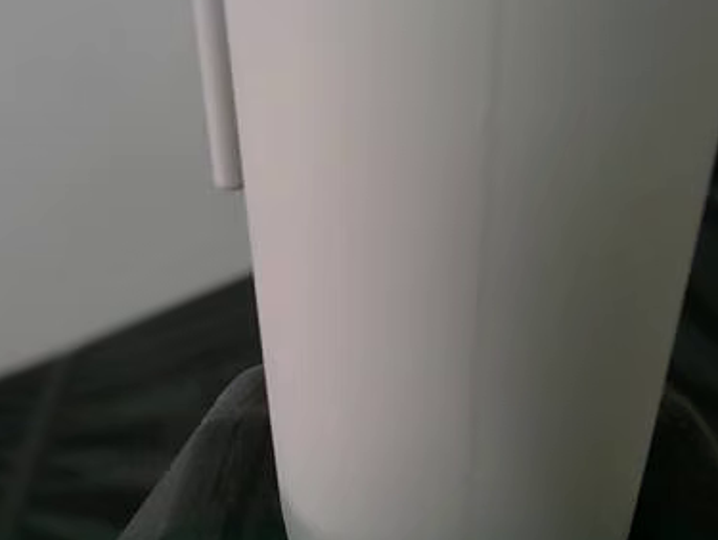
Q: Let me know the depth of pixel column 351, row 422.
A: I'd say 55 millimetres.
Q: Let me know the depth of pixel column 550, row 50.
A: I'd say 53 millimetres.
Q: Let me know the depth of pixel column 232, row 427.
A: I'd say 69 millimetres.
